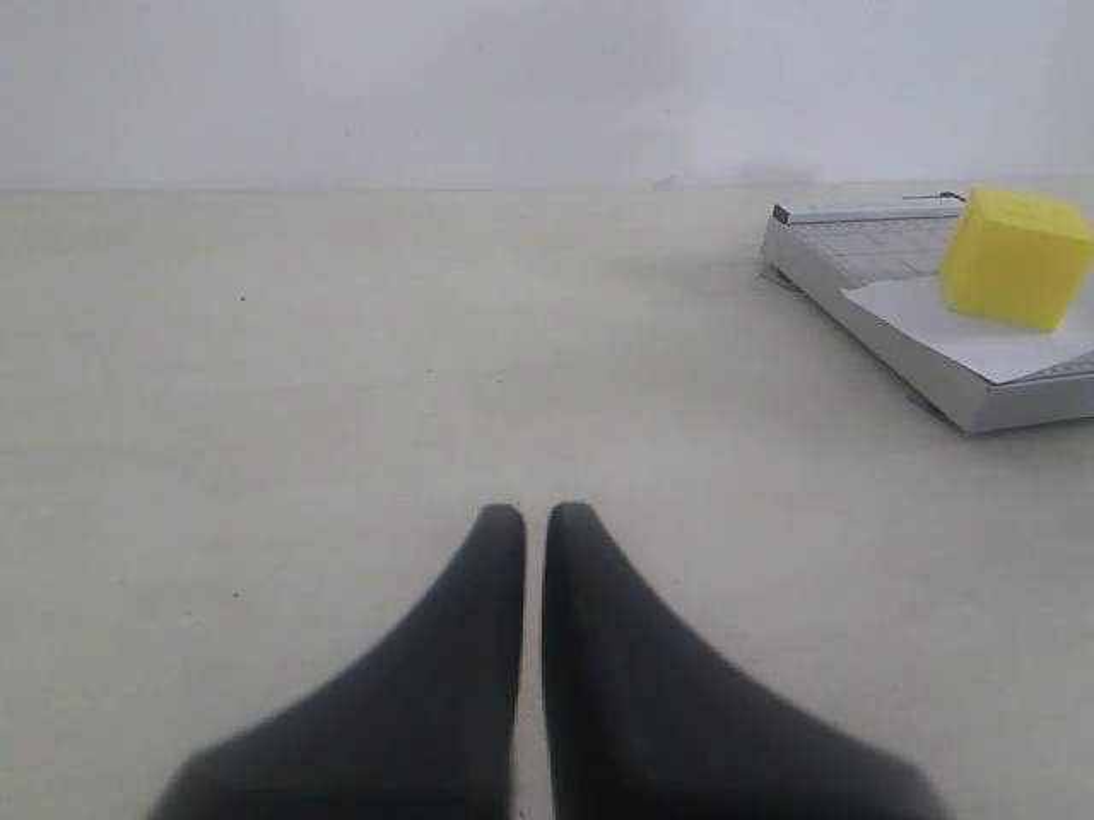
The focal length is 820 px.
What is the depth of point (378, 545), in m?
0.35
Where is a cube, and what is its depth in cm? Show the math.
Location: (1019, 251)
Edges: (1004, 320), (1030, 194)
Size in pixels = √((1030 - 1004)² + (320 - 194)²) = 129 px
Actual size ≈ 8.2 cm
Depth = focal length × actual size / size in pixels = 820 × 8.2 / 129 = 52.1 cm
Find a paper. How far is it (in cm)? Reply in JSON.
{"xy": [1000, 351], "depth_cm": 47.3}
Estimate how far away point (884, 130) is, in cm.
76.7
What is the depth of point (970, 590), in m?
0.37
